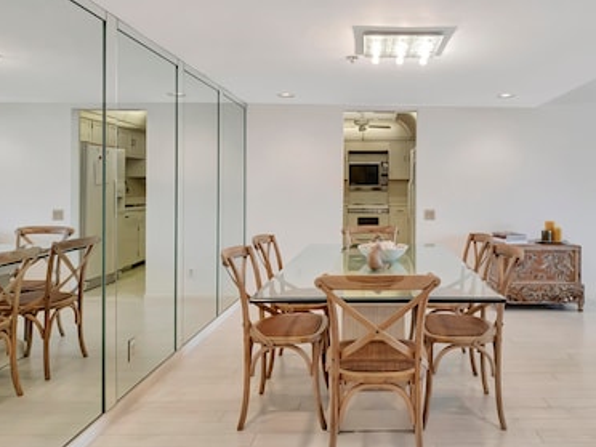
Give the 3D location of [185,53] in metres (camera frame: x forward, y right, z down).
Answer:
(3.36, -0.76, -1.19)

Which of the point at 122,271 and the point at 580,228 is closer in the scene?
the point at 122,271

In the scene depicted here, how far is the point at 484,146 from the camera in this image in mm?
5096

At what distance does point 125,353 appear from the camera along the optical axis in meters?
3.09

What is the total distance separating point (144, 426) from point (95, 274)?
87 centimetres

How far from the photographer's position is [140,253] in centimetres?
329

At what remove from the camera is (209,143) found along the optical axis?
4.42 meters

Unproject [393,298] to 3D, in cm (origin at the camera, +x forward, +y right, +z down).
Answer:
(211, 45, 34)

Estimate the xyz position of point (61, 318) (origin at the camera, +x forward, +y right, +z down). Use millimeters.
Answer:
(2771, -1223, 493)

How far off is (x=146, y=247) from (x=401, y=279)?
2.05m

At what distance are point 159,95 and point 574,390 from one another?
339cm

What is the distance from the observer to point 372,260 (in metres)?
2.86

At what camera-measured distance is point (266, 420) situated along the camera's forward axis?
8.82 feet

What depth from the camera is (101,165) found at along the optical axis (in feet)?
9.20

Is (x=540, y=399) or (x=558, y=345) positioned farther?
(x=558, y=345)

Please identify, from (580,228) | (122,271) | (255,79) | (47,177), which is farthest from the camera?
(580,228)

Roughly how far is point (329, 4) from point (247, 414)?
2225 millimetres

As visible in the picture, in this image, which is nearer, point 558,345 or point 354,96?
point 558,345

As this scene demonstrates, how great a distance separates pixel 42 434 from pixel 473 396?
2247 millimetres

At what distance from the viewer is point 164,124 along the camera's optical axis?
138 inches

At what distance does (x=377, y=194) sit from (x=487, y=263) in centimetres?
450

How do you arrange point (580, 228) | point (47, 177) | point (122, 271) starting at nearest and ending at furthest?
point (47, 177) < point (122, 271) < point (580, 228)

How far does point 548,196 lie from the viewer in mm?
4987
